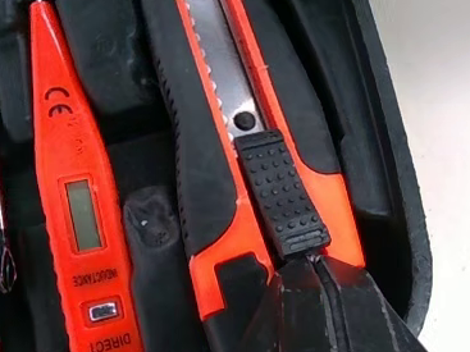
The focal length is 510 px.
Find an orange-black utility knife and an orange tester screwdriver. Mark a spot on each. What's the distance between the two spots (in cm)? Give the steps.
Orange-black utility knife: at (218, 94), depth ≈ 11.6 cm
Orange tester screwdriver: at (81, 222), depth ≈ 11.5 cm
Gap across the image ≈ 4.3 cm
Depth gap = 11.6 − 11.5 = 0.1 cm
Distance = √(gap across the image² + depth gap²) = √(4.3² + 0.1²) = 4.3 cm
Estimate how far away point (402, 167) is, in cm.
11.1
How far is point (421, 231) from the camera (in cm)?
10.8
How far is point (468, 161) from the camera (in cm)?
13.5
